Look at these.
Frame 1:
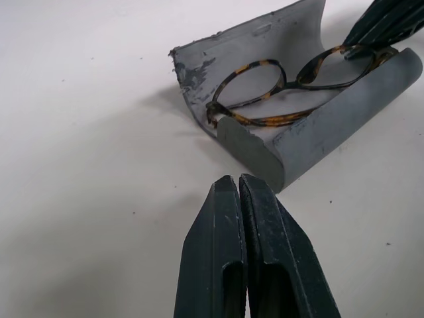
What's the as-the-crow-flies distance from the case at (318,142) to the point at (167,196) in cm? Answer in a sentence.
The straight-line distance between the case at (318,142) and the point at (167,196) is 8.9 cm.
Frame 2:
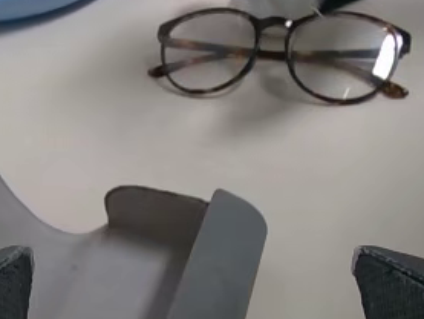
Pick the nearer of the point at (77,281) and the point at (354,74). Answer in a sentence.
The nearer to the camera, of the point at (77,281) and the point at (354,74), is the point at (77,281).
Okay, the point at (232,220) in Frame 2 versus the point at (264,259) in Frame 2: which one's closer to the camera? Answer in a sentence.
Between the point at (232,220) in Frame 2 and the point at (264,259) in Frame 2, the one more in the foreground is the point at (232,220) in Frame 2.
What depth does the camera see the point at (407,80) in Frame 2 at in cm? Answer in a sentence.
Looking through the camera, the point at (407,80) in Frame 2 is about 31.2 cm away.
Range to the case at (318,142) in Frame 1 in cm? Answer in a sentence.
From where the picture was taken, the case at (318,142) in Frame 1 is about 13.7 cm away.
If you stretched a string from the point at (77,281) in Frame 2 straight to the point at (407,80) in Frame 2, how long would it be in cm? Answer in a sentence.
The straight-line distance between the point at (77,281) in Frame 2 and the point at (407,80) in Frame 2 is 19.5 cm.
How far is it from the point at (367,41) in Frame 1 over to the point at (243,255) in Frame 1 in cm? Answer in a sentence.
From the point at (367,41) in Frame 1 to the point at (243,255) in Frame 1 it is 19.6 cm.
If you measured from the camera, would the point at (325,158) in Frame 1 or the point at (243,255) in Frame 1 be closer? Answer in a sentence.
Of the point at (325,158) in Frame 1 and the point at (243,255) in Frame 1, the lower depth value goes to the point at (243,255) in Frame 1.
